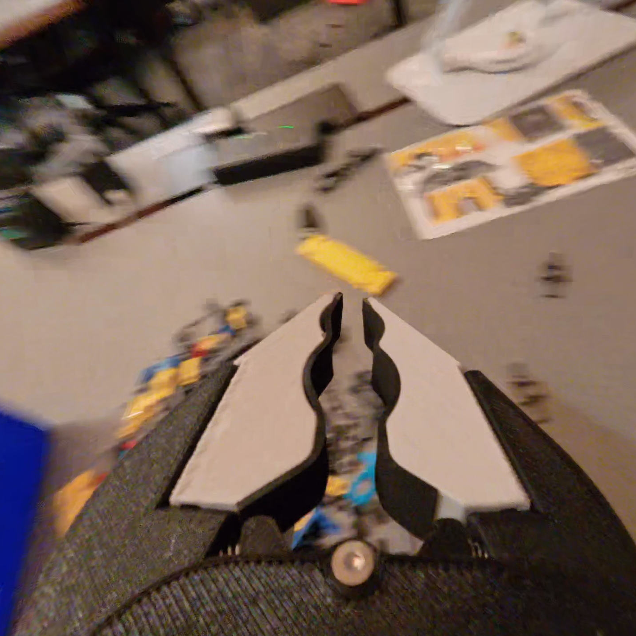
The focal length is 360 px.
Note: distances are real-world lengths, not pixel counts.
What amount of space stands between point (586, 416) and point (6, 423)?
0.39 meters

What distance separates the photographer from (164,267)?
385mm

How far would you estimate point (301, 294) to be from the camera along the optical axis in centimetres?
30.5

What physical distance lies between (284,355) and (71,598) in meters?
0.06

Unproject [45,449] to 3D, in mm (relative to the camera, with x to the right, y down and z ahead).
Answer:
(-208, 104, 303)

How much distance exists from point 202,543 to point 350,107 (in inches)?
18.81

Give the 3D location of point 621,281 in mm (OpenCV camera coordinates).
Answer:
(203, -24, 216)

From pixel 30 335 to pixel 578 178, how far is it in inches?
20.64

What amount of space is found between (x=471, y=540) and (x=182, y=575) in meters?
0.04

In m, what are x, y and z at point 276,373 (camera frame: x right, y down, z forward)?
(-0.010, 0.015, 0.095)

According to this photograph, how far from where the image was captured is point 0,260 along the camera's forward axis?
49.8cm

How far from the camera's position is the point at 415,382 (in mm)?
88

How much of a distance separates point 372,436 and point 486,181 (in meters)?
0.24

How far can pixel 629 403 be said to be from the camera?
0.586ft

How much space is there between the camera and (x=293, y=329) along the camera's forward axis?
113 millimetres

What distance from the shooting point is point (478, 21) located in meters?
0.45

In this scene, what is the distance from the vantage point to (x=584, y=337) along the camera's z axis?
0.676 ft

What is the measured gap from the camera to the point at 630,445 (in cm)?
16.8
